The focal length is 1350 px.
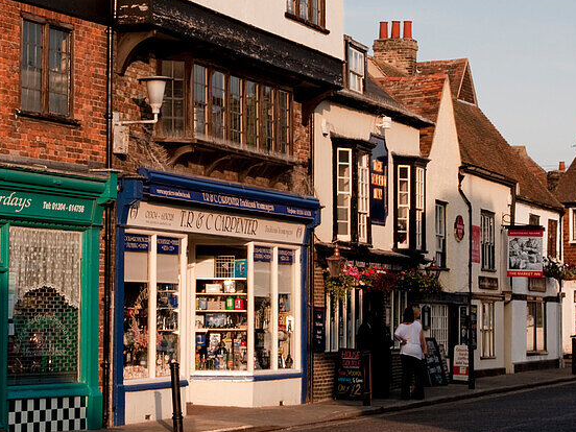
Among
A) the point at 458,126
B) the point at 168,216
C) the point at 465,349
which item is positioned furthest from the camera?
the point at 458,126

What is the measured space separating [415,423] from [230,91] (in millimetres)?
7005

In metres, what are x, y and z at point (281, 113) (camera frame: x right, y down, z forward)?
(-0.14, -2.11, 27.66)

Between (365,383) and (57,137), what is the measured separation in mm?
9727

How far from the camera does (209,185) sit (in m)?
24.3

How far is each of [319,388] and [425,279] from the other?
18.4ft

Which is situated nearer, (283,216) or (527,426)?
(527,426)

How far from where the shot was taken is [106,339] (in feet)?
71.7

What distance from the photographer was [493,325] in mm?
44351

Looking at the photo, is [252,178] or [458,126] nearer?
[252,178]

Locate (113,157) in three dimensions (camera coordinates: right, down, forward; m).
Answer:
(-2.88, -0.97, 22.13)

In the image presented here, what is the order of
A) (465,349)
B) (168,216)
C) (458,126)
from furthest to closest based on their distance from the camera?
(458,126) > (465,349) > (168,216)

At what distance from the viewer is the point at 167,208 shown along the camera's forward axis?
2343 cm

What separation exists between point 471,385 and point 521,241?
10.7m

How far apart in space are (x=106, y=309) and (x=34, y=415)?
2.43 meters

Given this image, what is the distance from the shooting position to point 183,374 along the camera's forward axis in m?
24.6

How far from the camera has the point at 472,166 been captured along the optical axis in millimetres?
41423

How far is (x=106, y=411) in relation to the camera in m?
21.8

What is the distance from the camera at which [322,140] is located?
3022 cm

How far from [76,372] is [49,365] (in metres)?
0.75

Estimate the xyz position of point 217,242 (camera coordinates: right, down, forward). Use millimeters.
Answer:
(-1372, 519, 26314)

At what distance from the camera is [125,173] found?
22063mm
